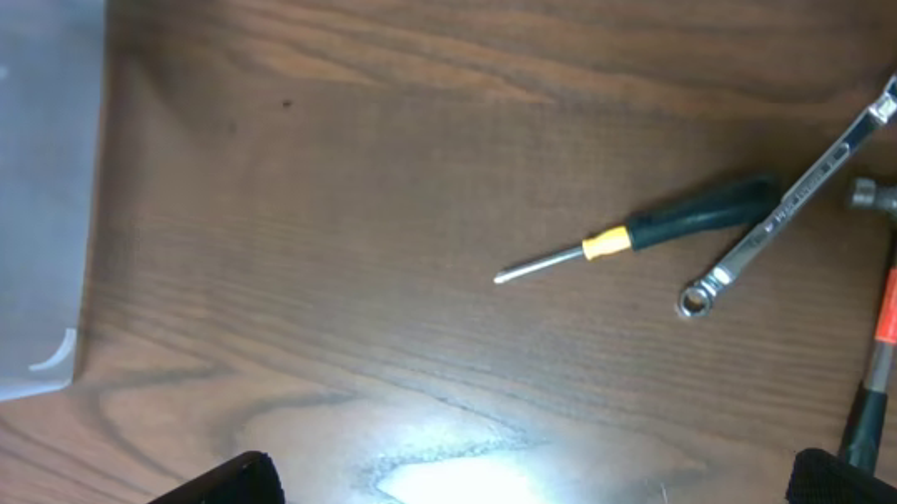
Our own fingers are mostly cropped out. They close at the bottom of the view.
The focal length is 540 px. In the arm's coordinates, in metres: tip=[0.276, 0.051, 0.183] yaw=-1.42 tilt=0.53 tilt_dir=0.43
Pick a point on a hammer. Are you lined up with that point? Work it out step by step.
Hammer: at (896, 275)
Spot straight below the gripper: (583, 391)
Offset right in the image: about 0.148 m
Offset up in the image: about 0.058 m
Image right, in the arm's axes = (cos(yaw), sin(yaw)) = (cos(-1.42), sin(-1.42)) = (0.150, -0.989)
Image up, in the arm's axes = (-sin(yaw), cos(yaw)) = (0.989, 0.150)
Move = offset right * image right + offset up * image up = 0.148 * (0.150, -0.989) + 0.058 * (0.989, 0.150) = (0.080, -0.138) m
Goal = tip + move = (0.276, 0.051) + (0.080, -0.138) = (0.356, -0.087) m
Distance to move = sqrt(0.080^2 + (-0.138)^2) = 0.160 m
Lined up (within 0.02 m)? 0.160 >= 0.02, so no
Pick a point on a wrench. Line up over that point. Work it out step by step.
Wrench: at (804, 183)
Spot straight below the gripper: (583, 391)
Offset right in the image: about 0.110 m
Offset up in the image: about 0.105 m
Image right, in the arm's axes = (cos(yaw), sin(yaw)) = (cos(-1.42), sin(-1.42)) = (0.150, -0.989)
Image up, in the arm's axes = (-sin(yaw), cos(yaw)) = (0.989, 0.150)
Move = offset right * image right + offset up * image up = 0.110 * (0.150, -0.989) + 0.105 * (0.989, 0.150) = (0.120, -0.093) m
Goal = tip + move = (0.276, 0.051) + (0.120, -0.093) = (0.396, -0.042) m
Distance to move = sqrt(0.120^2 + (-0.093)^2) = 0.152 m
Lined up to begin with (within 0.02 m)? 0.152 >= 0.02, so no
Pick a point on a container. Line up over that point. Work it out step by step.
Container: at (39, 200)
Spot straight below the gripper: (583, 391)
Offset right in the image: about -0.354 m
Offset up in the image: about 0.114 m
Image right, in the arm's axes = (cos(yaw), sin(yaw)) = (cos(-1.42), sin(-1.42)) = (0.150, -0.989)
Image up, in the arm's axes = (-sin(yaw), cos(yaw)) = (0.989, 0.150)
Move = offset right * image right + offset up * image up = -0.354 * (0.150, -0.989) + 0.114 * (0.989, 0.150) = (0.060, 0.367) m
Goal = tip + move = (0.276, 0.051) + (0.060, 0.367) = (0.336, 0.418) m
Distance to move = sqrt(0.060^2 + 0.367^2) = 0.372 m
Lined up to begin with (within 0.02 m)? 0.372 >= 0.02, so no
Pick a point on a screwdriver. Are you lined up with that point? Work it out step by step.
Screwdriver: at (663, 225)
Spot straight below the gripper: (583, 391)
Offset right in the image: about 0.040 m
Offset up in the image: about 0.084 m
Image right, in the arm's axes = (cos(yaw), sin(yaw)) = (cos(-1.42), sin(-1.42)) = (0.150, -0.989)
Image up, in the arm's axes = (-sin(yaw), cos(yaw)) = (0.989, 0.150)
Move = offset right * image right + offset up * image up = 0.040 * (0.150, -0.989) + 0.084 * (0.989, 0.150) = (0.089, -0.027) m
Goal = tip + move = (0.276, 0.051) + (0.089, -0.027) = (0.365, 0.024) m
Distance to move = sqrt(0.089^2 + (-0.027)^2) = 0.093 m
Lined up (within 0.02 m)? 0.093 >= 0.02, so no
